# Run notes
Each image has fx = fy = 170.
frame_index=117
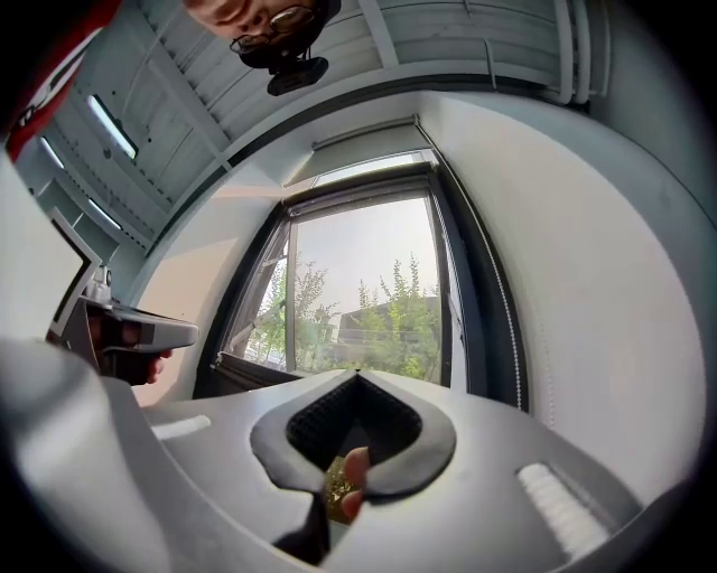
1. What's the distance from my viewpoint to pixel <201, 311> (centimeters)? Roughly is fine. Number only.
42
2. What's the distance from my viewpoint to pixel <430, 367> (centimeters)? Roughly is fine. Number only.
56
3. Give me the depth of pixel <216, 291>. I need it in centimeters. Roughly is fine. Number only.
47
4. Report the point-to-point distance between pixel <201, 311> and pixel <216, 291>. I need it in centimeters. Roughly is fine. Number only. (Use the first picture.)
9
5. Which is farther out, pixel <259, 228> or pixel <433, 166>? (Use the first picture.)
pixel <259, 228>
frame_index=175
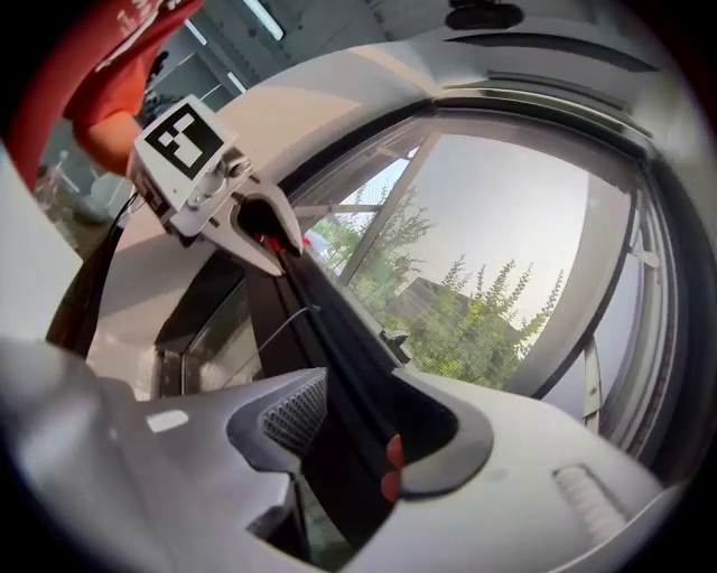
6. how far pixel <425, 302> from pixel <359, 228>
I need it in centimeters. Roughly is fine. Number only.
36
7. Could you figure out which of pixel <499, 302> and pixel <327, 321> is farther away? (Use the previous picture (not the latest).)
pixel <327, 321>
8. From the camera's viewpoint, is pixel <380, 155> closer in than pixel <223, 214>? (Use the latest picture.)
No.
